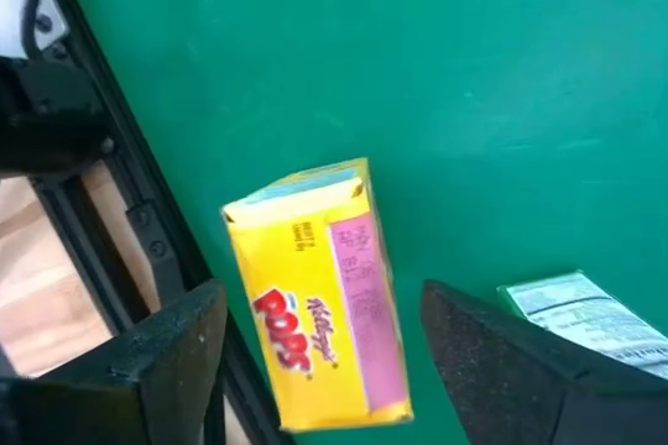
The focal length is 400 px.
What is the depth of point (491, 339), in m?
0.075
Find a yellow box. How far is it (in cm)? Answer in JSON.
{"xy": [321, 297], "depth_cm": 12.4}
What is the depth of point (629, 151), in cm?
20.2
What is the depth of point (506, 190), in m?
0.218
